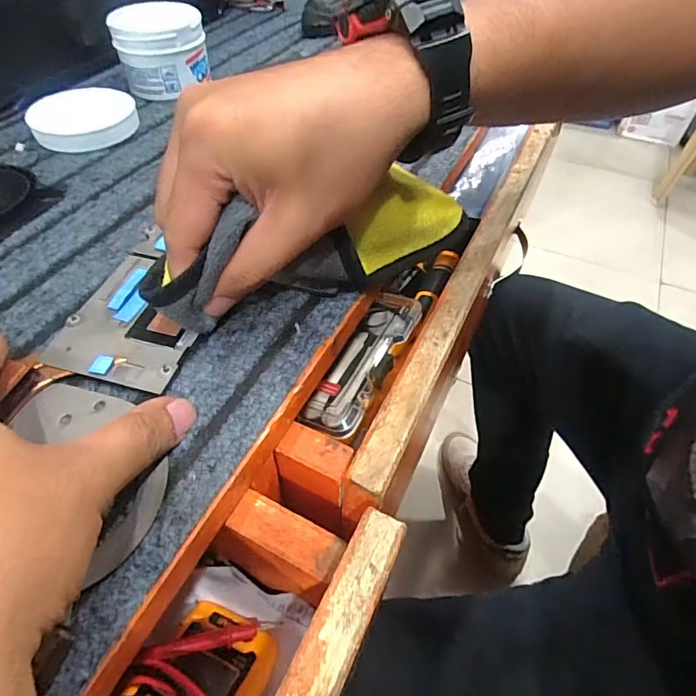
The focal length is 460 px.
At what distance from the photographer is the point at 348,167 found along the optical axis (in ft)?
0.585

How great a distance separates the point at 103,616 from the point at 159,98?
0.400 metres

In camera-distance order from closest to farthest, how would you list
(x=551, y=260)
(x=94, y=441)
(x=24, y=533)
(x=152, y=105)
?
(x=24, y=533) → (x=94, y=441) → (x=152, y=105) → (x=551, y=260)

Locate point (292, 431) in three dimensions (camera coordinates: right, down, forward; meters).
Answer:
(-0.027, 0.040, 0.226)

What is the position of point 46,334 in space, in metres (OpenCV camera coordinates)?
(-0.151, -0.007, 0.228)

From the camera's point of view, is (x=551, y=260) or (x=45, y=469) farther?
(x=551, y=260)

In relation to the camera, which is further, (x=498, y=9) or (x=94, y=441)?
(x=498, y=9)

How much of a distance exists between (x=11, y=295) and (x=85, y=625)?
0.179 meters

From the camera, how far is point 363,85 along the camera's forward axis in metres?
0.173

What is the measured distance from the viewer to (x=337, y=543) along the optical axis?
0.194m

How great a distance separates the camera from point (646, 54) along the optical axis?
227 millimetres

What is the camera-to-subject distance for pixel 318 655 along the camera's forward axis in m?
0.151

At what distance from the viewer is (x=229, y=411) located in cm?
20.4

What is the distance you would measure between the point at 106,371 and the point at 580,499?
38.15 inches

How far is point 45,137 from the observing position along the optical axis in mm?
333

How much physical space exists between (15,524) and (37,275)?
19.7cm

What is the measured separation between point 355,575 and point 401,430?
63 millimetres

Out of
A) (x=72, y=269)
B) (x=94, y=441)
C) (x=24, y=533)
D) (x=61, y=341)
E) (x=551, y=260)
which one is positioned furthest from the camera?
(x=551, y=260)

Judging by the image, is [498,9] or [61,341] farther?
[61,341]

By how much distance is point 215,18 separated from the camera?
52.7 centimetres

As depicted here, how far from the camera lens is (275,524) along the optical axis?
0.649 ft

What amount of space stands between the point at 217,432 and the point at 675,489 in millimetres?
278

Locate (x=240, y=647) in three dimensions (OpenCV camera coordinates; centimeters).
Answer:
(-5.8, 16.2, 25.5)
